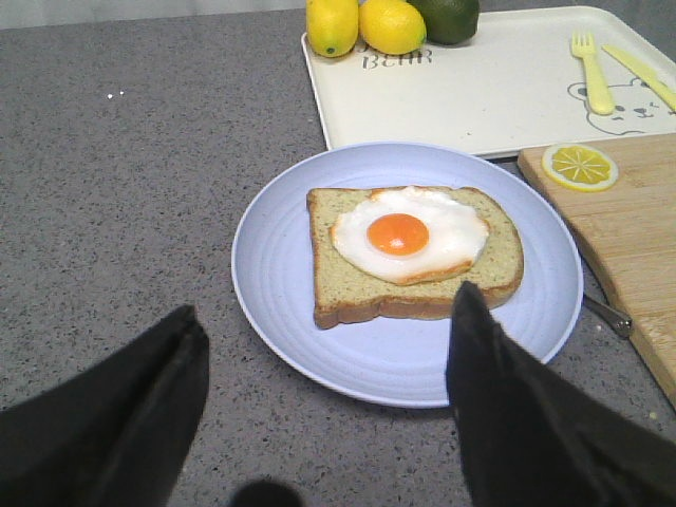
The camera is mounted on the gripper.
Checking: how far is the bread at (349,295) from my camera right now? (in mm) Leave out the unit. 323
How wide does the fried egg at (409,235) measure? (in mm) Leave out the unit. 105
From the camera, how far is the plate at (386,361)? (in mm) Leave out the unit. 314
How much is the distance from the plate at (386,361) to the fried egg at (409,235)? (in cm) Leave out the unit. 8.3
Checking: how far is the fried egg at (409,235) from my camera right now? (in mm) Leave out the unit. 340
